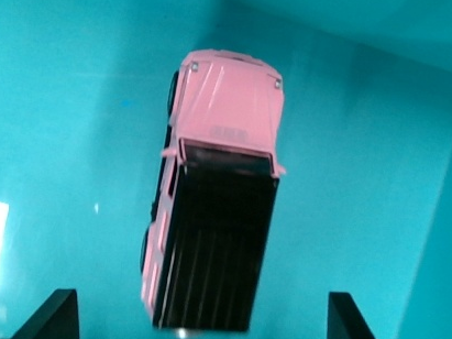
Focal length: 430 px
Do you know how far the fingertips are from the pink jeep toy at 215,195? Around 41 mm to the pink jeep toy at 215,195.
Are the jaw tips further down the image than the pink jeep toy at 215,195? Yes.
